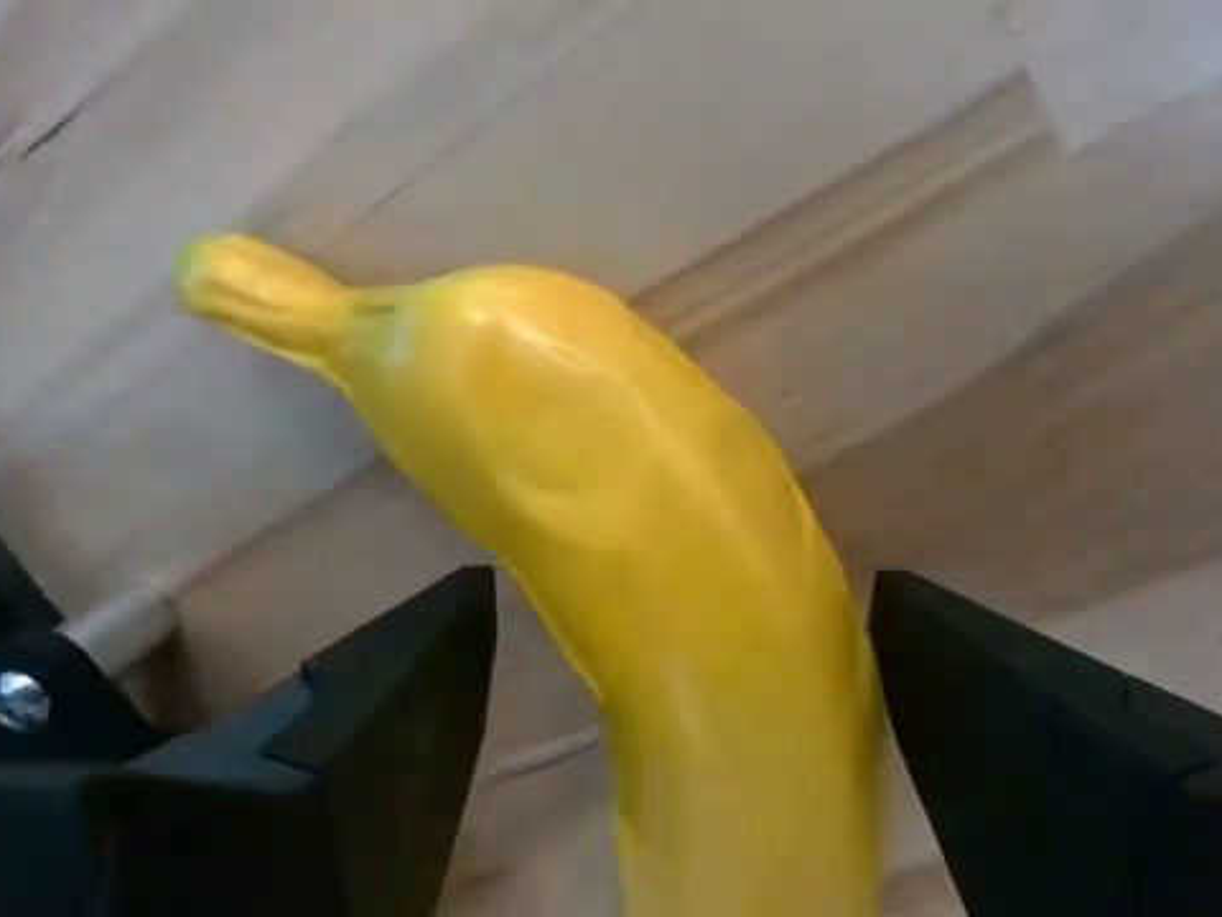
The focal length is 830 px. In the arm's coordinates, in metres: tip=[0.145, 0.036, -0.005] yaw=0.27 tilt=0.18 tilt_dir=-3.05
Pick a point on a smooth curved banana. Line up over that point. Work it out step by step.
Smooth curved banana: pixel (619, 551)
Going straight down, the gripper lands at: (699, 609)
Offset right in the picture ≈ -0.008 m
Offset up in the picture ≈ 0.014 m
Picture right, in the arm's axes = (cos(yaw), sin(yaw)) = (cos(0.27), sin(0.27)) = (0.964, 0.267)
Picture up, in the arm's axes = (-sin(yaw), cos(yaw)) = (-0.267, 0.964)
Move = offset right × picture right + offset up × picture up = -0.008 × (0.964, 0.267) + 0.014 × (-0.267, 0.964) = (-0.011, 0.011) m
Target = tip + move = (0.145, 0.036) + (-0.011, 0.011) = (0.134, 0.047) m
Length of the move = √((-0.011)² + 0.011²) = 0.016 m
Lined up already (within 0.02 m)? 0.016 < 0.02, so yes
